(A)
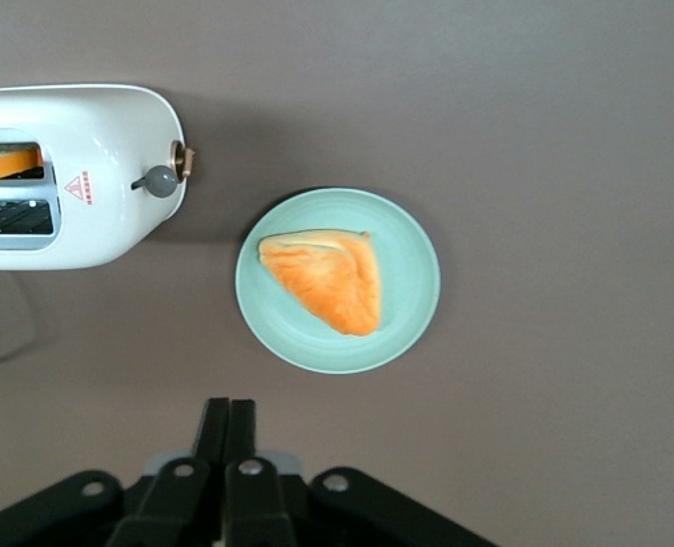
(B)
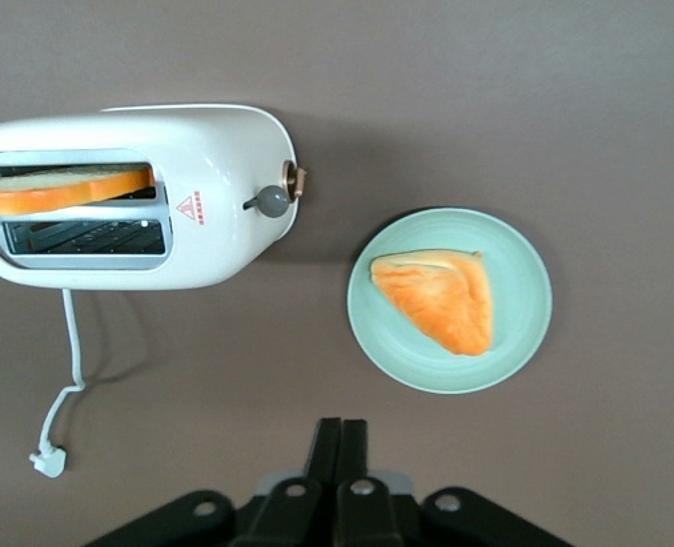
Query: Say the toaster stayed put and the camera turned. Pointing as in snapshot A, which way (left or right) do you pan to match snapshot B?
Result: Left
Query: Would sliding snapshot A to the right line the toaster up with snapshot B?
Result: Yes
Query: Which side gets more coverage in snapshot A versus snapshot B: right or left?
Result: Right
